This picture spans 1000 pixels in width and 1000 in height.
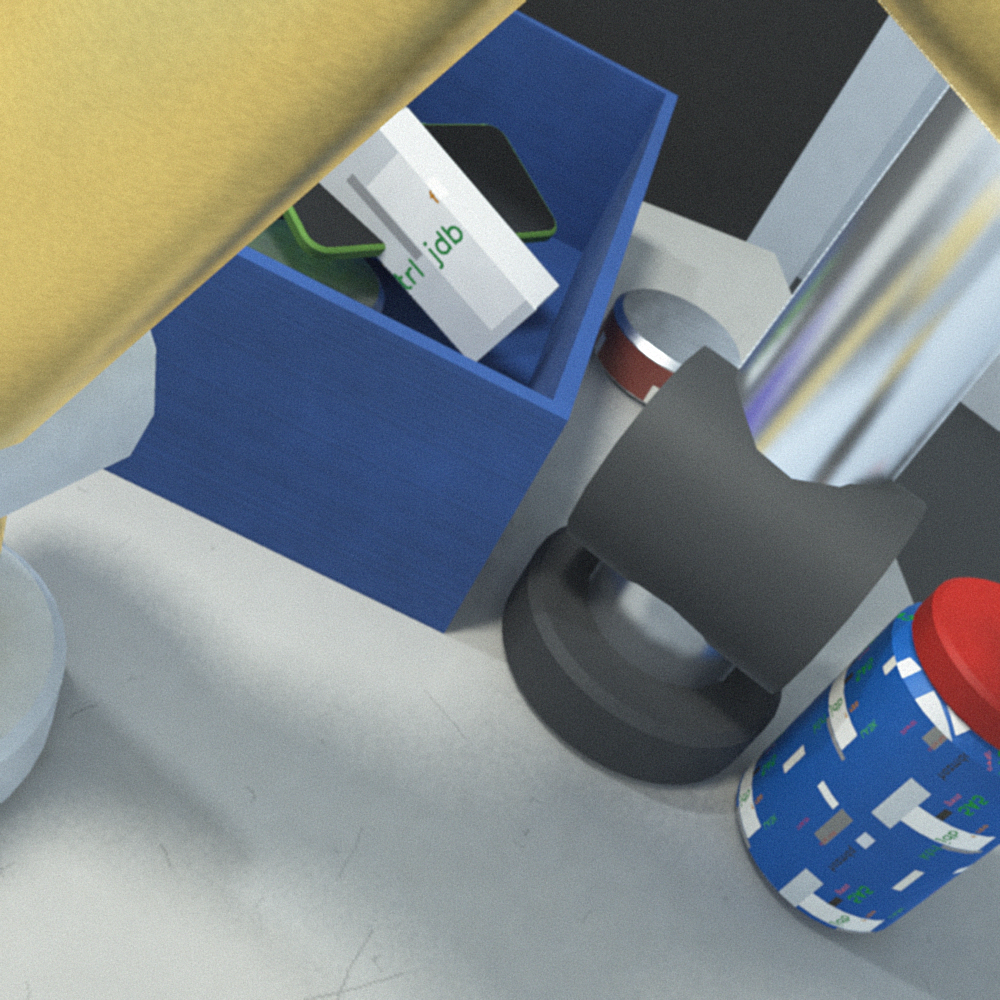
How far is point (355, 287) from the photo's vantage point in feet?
1.767

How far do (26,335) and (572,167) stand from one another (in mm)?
569

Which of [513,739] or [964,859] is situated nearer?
[964,859]

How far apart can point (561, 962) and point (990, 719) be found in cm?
16.1

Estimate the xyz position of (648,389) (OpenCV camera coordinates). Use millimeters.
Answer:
(85, -63, 631)

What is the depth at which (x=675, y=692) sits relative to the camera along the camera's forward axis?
0.433m

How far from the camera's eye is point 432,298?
0.520 metres

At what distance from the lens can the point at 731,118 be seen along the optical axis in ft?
2.942

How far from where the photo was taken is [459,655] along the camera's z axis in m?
0.449

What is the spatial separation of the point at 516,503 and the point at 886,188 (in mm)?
167

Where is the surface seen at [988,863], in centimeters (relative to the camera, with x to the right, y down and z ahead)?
(21.5, 16.0, 48.7)

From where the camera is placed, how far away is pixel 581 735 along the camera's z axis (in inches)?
16.89

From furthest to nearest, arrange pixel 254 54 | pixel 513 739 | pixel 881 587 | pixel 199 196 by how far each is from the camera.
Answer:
pixel 881 587
pixel 513 739
pixel 199 196
pixel 254 54

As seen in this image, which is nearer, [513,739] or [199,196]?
[199,196]

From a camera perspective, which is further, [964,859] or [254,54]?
[964,859]

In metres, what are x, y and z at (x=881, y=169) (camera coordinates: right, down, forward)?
(0.872, -0.755, 2.531)

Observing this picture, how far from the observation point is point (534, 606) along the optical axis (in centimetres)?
43.9

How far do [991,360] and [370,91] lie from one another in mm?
301

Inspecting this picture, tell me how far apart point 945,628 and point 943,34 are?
26.7 centimetres

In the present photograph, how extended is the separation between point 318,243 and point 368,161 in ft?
0.145

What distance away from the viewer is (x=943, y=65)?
0.465 ft

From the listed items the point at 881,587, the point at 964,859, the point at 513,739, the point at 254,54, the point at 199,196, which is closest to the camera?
the point at 254,54

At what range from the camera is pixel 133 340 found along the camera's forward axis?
21.1cm
